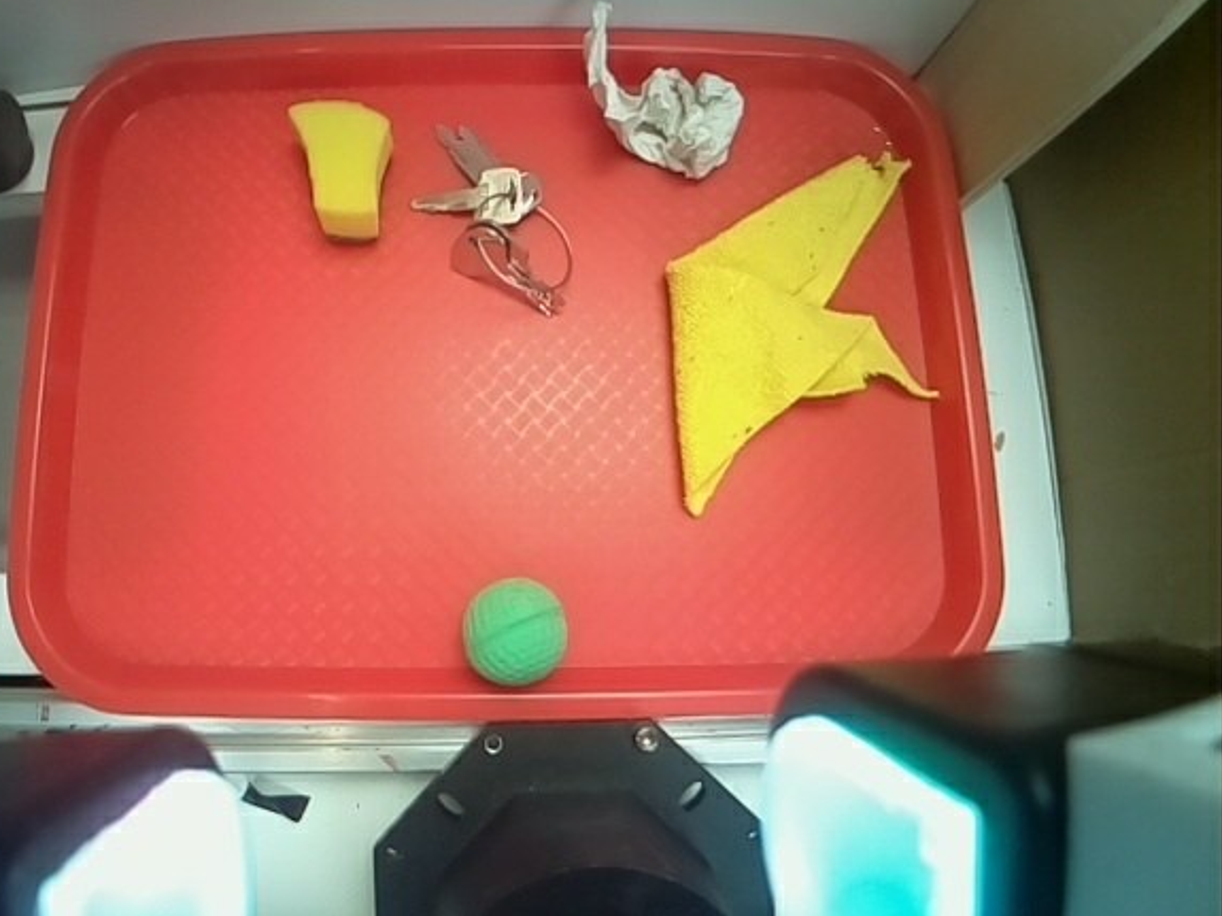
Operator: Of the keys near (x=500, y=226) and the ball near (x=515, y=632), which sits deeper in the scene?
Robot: The keys.
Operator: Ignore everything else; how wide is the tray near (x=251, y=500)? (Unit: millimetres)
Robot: Roughly 417 mm.
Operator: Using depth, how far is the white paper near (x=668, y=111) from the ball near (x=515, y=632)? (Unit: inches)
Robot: Roughly 9.5 in.
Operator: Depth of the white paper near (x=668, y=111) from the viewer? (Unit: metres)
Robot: Roughly 0.312 m.
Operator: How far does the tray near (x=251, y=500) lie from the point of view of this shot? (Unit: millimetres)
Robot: Roughly 302 mm.
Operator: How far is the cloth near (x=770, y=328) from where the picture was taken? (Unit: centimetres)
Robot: Roughly 30.0 cm.
